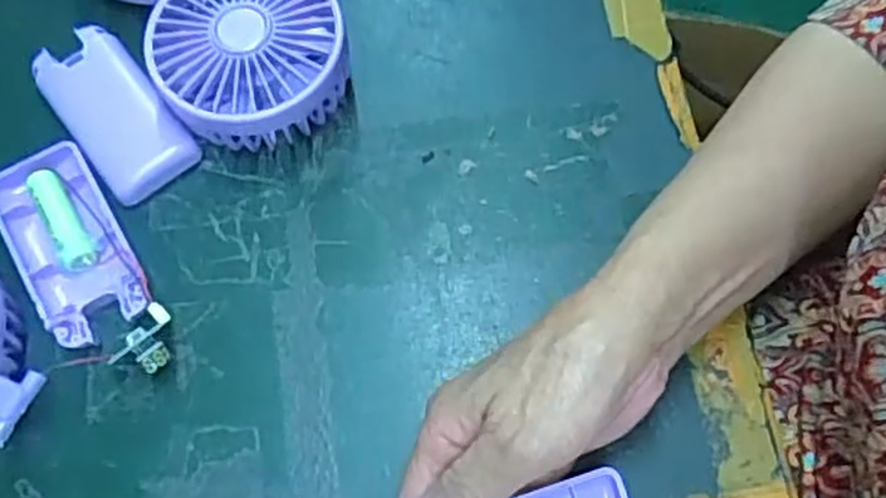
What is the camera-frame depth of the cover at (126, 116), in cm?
39.7
